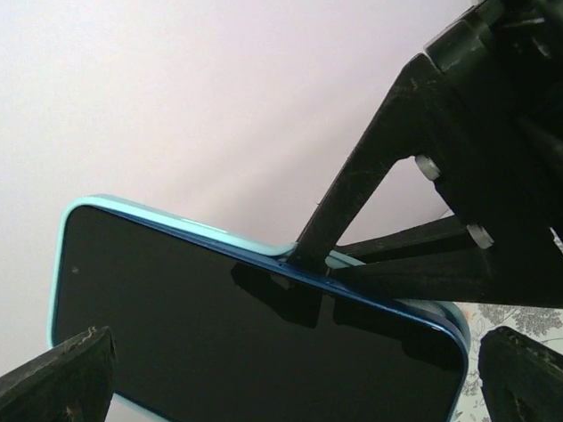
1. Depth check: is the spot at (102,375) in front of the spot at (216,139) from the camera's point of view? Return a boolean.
True
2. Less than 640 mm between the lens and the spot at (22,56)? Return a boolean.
True
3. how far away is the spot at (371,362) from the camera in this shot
117 mm.
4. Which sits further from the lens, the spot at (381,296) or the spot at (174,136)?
The spot at (174,136).
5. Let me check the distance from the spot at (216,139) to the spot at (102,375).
371 mm.
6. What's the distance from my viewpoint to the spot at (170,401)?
144 mm.
